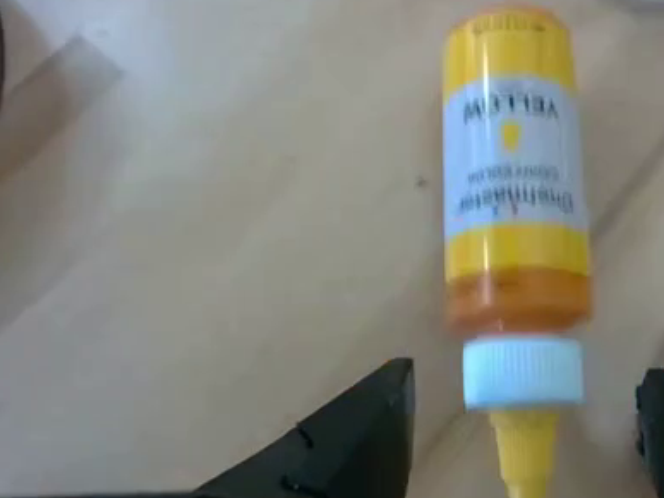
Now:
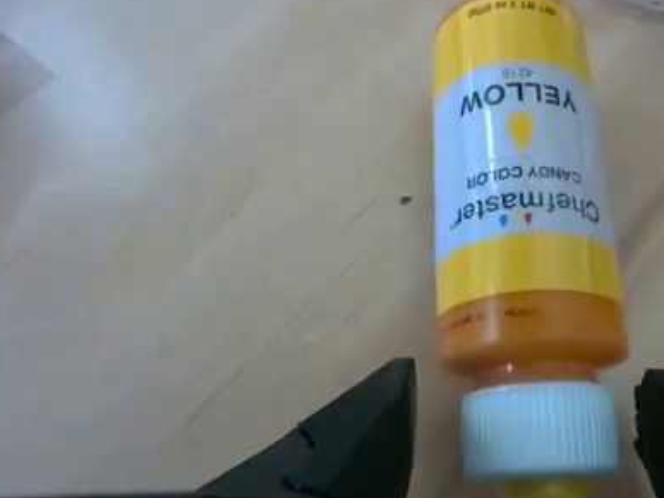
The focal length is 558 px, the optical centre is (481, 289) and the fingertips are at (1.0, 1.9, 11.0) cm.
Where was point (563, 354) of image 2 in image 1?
[541, 316]
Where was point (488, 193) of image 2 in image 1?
[484, 187]
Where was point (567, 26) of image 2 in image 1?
[555, 40]
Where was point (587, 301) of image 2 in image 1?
[560, 276]
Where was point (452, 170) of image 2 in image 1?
[457, 165]
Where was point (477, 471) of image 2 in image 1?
[476, 403]
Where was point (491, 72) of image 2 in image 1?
[489, 86]
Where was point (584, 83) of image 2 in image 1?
[568, 90]
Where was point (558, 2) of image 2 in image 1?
[549, 18]
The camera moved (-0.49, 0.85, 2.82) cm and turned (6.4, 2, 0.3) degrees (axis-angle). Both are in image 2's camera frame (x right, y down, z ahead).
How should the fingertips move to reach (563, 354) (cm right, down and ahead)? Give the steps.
Same point in image 1: (541, 316)
Lens distortion: small
Without the rotation = (541, 316) rotated by (-6.4, -2, -0.3) degrees = (522, 379)
Parallax in x = 522 - 563 = -41 px
Pixels from centre = 522 - 481 = 41 px
Depth = (focal length * move right - pixels from centre * move ahead) / parallax = (558 * (-0.49) - 41 * 2.82) / (-41) = (-273.42 - 115.62) / (-41) = -389.04 / (-41) = 9.5 cm
Right of the camera = (x - centre x) * depth / focal length = (563 - 481) * 9.5 / 558 = 1.4 cm
Down from the camera = (y - centre y) * depth / focal length = (354 - 289) * 9.5 / 558 = 1.1 cm
Offset = (right, down, depth) - fingertips = (1.4, 1.1, 9.5) - (1.0, 1.9, 11.0) = (0.4, -0.8, -1.5) cm
Would closing now pinch that exact spot? maybe
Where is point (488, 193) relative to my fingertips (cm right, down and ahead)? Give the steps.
Same point in image 1: (484, 187)
Lens distortion: small
Without the rotation = (484, 187) rotated by (-6.4, -2, -0.3) degrees = (464, 250)
Parallax in y = 250 - 193 = 57 px
Pixels from centre = 250 - 289 = -39 px
Depth = (focal length * move down - pixels from centre * move ahead) / parallax = (558 * 0.85 - (-39) * 2.82) / 57 = (474.3 - (-109.98)) / 57 = 584.28 / 57 = 10.3 cm
Right of the camera = (x - centre x) * depth / focal length = (488 - 481) * 10.3 / 558 = 0.1 cm
Down from the camera = (y - centre y) * depth / focal length = (193 - 289) * 10.3 / 558 = -1.8 cm
Offset = (right, down, depth) - fingertips = (0.1, -1.8, 10.3) - (1.0, 1.9, 11.0) = (-0.9, -3.7, -0.7) cm
Would closing now pinch that exact spot? no
